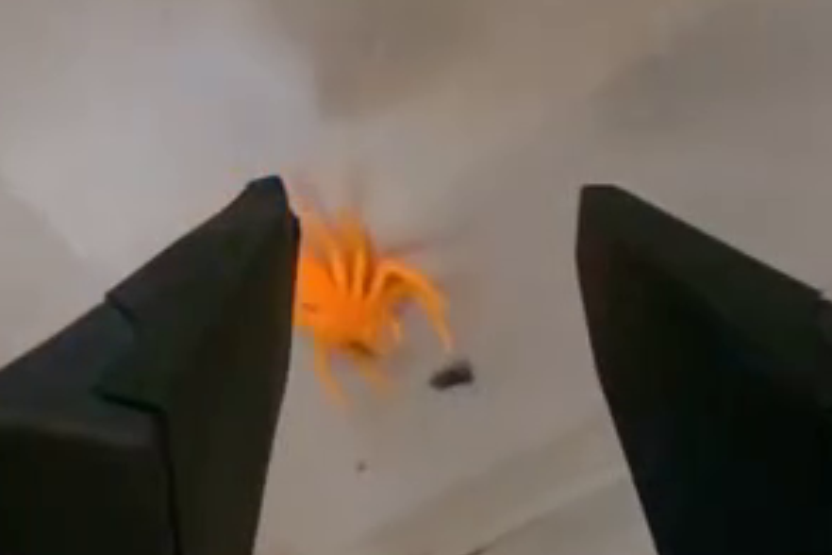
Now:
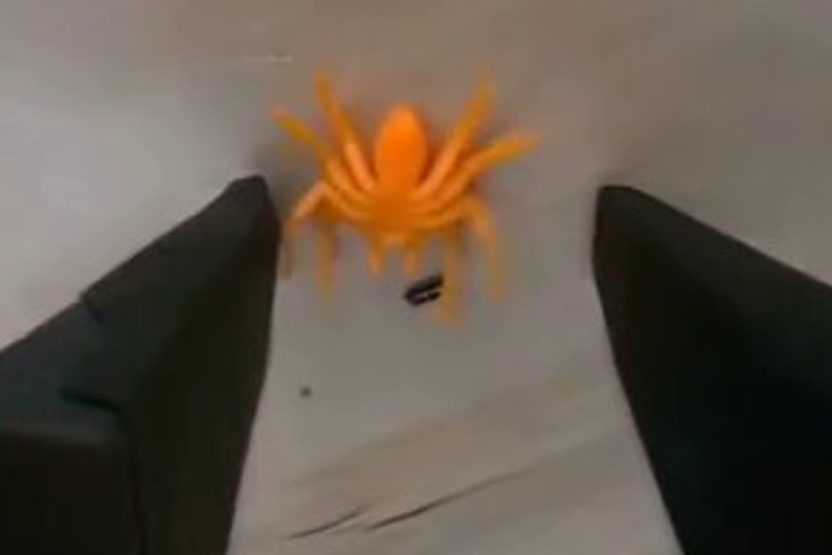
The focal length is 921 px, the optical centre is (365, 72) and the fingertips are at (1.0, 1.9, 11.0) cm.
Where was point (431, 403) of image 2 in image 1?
[466, 466]
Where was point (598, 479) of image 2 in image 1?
[608, 524]
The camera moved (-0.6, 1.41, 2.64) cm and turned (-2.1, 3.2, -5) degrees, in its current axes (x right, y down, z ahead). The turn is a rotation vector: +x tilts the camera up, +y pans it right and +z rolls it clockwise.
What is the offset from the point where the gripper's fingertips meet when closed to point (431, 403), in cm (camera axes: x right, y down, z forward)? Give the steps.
Match in image 1: (466, 466)
Lens distortion: small
With the camera's turn undone = (466, 466) rotated by (2.1, -3.2, 5) degrees = (381, 430)
Shift in x = 381 - 431 = -50 px
Pixels from centre = 381 - 365 = 16 px
Depth = (focal length × move right - pixels from centre × move ahead) / shift = (921 × (-0.6) - 16 × 2.64) / (-50) = (-552.6 - 42.24) / (-50) = -594.84 / (-50) = 11.9 cm
Right of the camera = (x - centre x) × depth / focal length = (431 - 365) × 11.9 / 921 = 0.9 cm
Down from the camera = (y - centre y) × depth / focal length = (403 - 72) × 11.9 / 921 = 4.3 cm
Offset = (right, down, depth) - fingertips = (0.9, 4.3, 11.9) - (1.0, 1.9, 11.0) = (-0.1, 2.4, 0.9) cm
Would closing now pinch that exact spot? no
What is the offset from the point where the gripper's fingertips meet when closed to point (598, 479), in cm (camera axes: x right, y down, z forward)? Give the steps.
Match in image 1: (608, 524)
Lens distortion: small
With the camera's turn undone = (608, 524) rotated by (2.1, -3.2, 5) degrees = (513, 494)
Shift in x = 513 - 598 = -85 px
Pixels from centre = 513 - 365 = 148 px
Depth = (focal length × move right - pixels from centre × move ahead) / shift = (921 × (-0.6) - 148 × 2.64) / (-85) = (-552.6 - 390.72) / (-85) = -943.32 / (-85) = 11.1 cm
Right of the camera = (x - centre x) × depth / focal length = (598 - 365) × 11.1 / 921 = 2.8 cm
Down from the camera = (y - centre y) × depth / focal length = (479 - 72) × 11.1 / 921 = 4.9 cm
Offset = (right, down, depth) - fingertips = (2.8, 4.9, 11.1) - (1.0, 1.9, 11.0) = (1.8, 3.0, 0.1) cm
Would closing now pinch that exact spot? no
